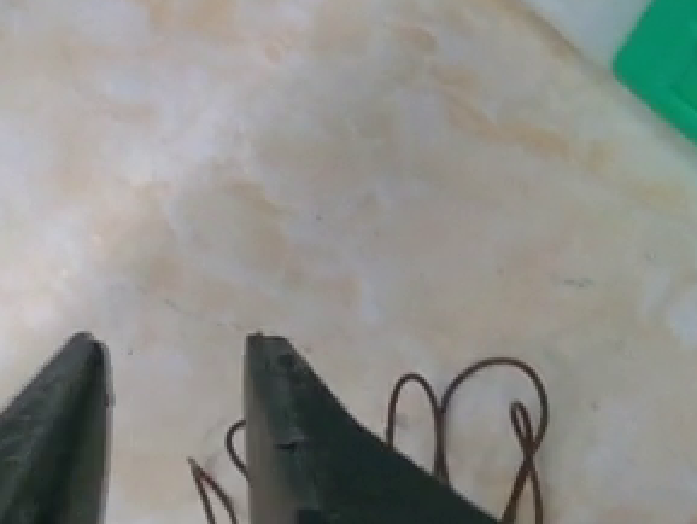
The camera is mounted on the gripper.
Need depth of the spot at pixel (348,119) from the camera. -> 32.1 cm
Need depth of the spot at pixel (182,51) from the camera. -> 33.8 cm
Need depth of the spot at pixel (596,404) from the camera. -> 29.1 cm
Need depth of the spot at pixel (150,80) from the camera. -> 33.8 cm
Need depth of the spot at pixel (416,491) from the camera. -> 9.2 cm
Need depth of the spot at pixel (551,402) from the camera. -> 29.4 cm
